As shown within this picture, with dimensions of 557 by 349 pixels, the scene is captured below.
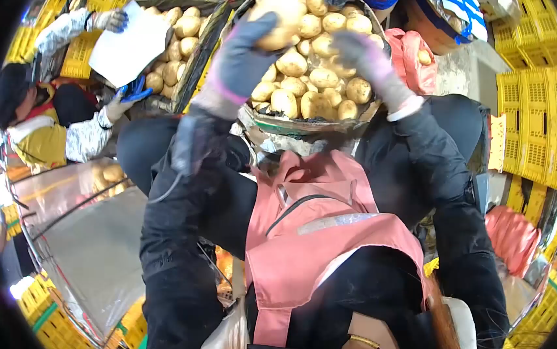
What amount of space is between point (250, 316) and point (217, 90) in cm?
25.8

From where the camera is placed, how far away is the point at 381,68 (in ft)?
0.830

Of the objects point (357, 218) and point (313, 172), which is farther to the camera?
point (313, 172)

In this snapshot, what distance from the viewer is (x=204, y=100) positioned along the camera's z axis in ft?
0.730

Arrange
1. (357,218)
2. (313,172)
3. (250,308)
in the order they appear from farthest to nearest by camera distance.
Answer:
(313,172), (357,218), (250,308)

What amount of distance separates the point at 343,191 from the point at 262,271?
0.275m

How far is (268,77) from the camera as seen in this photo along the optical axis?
525mm

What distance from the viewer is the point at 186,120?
190mm

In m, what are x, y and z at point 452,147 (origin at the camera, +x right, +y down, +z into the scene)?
(0.286, -0.043, 0.237)

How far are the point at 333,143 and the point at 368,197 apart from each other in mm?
363

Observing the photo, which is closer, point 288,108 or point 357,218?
point 357,218

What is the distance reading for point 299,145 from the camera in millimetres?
753

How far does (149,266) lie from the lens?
0.212 m

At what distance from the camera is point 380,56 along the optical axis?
0.830ft

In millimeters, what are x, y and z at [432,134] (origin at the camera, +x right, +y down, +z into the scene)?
(238, -61, 240)

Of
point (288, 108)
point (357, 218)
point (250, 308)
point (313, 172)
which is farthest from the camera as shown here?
point (313, 172)

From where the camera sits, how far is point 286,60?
0.498 m

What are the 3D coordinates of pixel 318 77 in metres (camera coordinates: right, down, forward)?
(0.109, -0.272, 0.509)

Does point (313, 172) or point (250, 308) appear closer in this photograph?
point (250, 308)

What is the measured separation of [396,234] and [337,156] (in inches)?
15.48

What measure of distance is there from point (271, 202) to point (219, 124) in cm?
24.4

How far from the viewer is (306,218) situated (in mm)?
371

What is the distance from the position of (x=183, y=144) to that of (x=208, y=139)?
32mm
